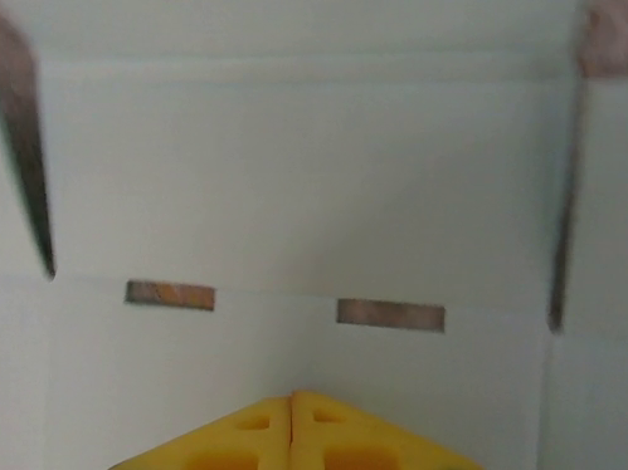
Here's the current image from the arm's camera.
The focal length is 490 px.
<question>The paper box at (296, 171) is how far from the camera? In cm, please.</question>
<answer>about 10.6 centimetres</answer>
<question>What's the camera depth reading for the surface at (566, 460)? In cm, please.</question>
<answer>about 9.8 centimetres</answer>
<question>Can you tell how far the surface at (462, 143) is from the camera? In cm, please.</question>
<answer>about 10.2 centimetres</answer>
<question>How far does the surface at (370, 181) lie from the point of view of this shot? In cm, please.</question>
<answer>about 10.4 centimetres</answer>
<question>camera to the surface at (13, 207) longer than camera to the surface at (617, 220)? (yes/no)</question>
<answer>yes</answer>
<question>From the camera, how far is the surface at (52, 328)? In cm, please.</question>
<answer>about 11.5 centimetres</answer>
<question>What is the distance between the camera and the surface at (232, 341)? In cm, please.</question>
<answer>about 10.4 centimetres</answer>
